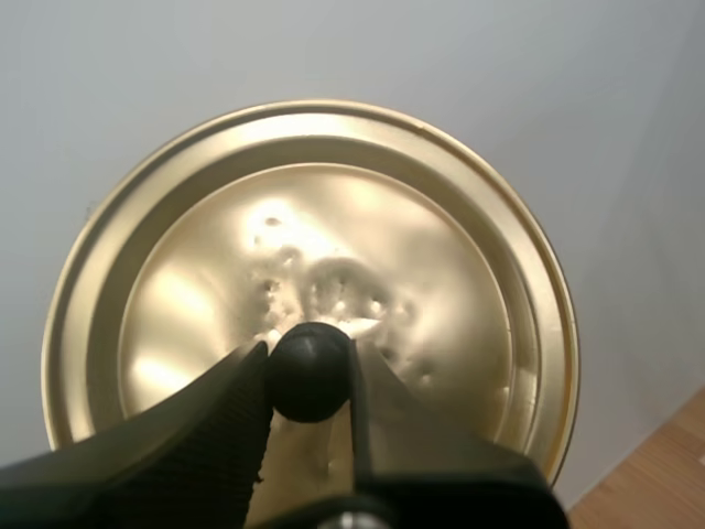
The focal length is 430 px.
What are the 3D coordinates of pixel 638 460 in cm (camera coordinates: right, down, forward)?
(37.2, 26.4, 56.8)

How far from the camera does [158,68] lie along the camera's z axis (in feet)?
1.029

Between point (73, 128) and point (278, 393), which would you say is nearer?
point (278, 393)

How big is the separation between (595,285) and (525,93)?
0.221m

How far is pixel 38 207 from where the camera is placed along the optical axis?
1.041ft

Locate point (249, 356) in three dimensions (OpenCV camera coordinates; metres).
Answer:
(-0.029, 0.025, 0.113)

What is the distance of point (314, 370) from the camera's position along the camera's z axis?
121 mm

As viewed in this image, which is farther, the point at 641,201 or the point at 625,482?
the point at 625,482

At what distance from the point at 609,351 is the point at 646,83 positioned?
0.290 m

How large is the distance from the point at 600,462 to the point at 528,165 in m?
0.425

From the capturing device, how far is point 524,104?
369 mm

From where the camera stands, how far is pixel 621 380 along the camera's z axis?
20.58 inches

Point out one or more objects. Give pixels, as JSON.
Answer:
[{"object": "shiny gold lid", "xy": [331, 220]}]

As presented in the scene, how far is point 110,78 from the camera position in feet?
1.014

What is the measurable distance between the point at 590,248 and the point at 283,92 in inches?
13.19

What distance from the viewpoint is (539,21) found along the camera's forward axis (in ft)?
1.154

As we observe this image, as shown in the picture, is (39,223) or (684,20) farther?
(684,20)

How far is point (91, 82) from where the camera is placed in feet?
1.007
